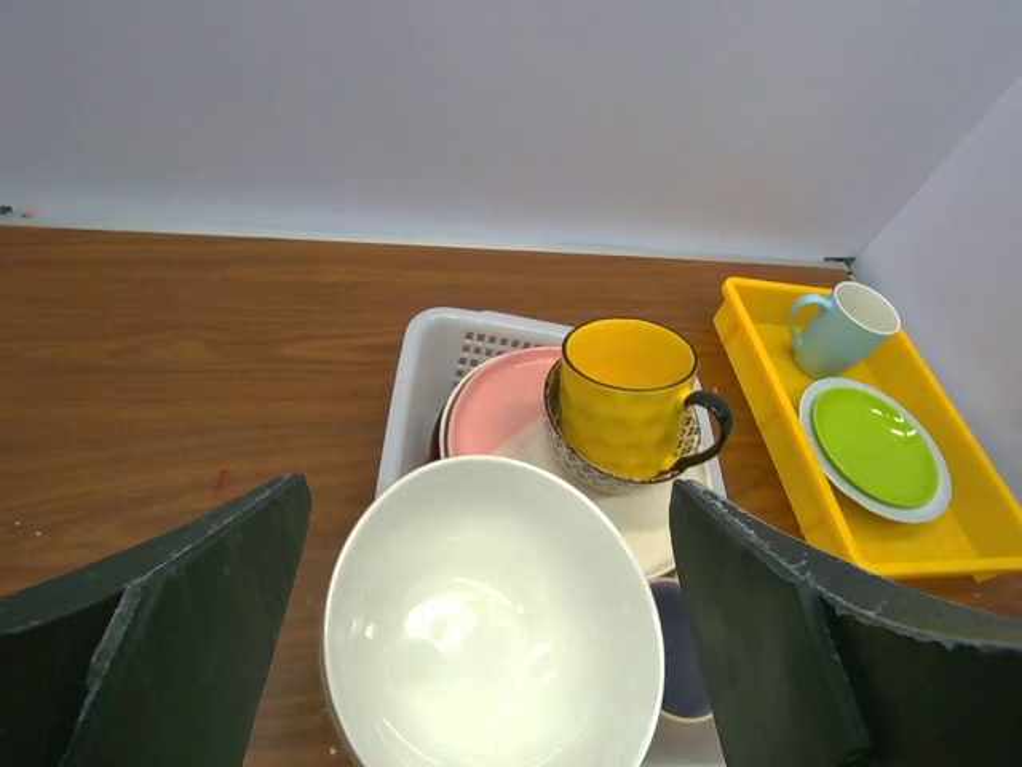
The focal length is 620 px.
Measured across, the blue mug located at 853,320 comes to 11.8 cm.
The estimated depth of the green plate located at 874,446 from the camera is 68.5 cm.
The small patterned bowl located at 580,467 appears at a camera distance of 40.5 cm.
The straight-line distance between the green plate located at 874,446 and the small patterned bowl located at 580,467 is 45.0 cm.
